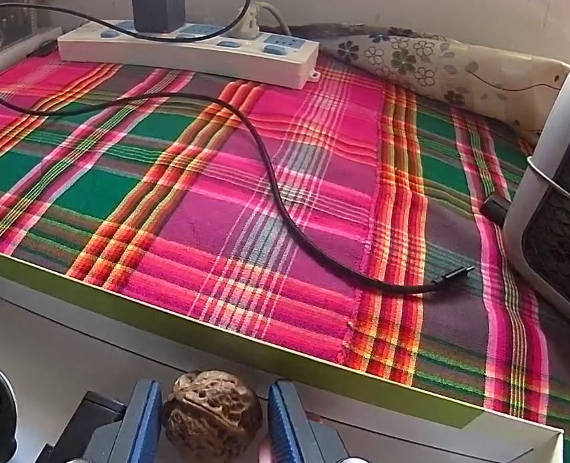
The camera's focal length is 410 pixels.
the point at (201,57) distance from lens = 33.2 cm
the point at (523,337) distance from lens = 17.6 cm
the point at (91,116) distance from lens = 26.9 cm
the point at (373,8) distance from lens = 38.4 cm
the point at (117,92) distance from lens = 30.5 cm
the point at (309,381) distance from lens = 12.2 cm
